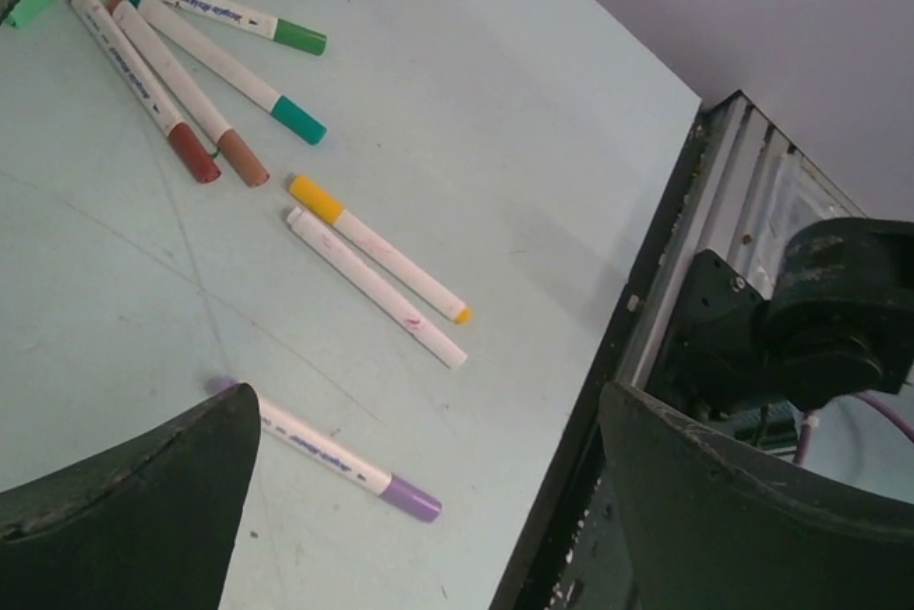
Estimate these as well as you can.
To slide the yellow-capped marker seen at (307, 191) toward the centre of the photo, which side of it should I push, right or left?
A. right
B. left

B.

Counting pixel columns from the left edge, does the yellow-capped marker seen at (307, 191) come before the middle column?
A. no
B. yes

B.

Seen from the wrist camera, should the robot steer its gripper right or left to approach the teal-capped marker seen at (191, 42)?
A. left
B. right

A.

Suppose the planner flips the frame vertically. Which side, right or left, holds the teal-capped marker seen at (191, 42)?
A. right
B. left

B.

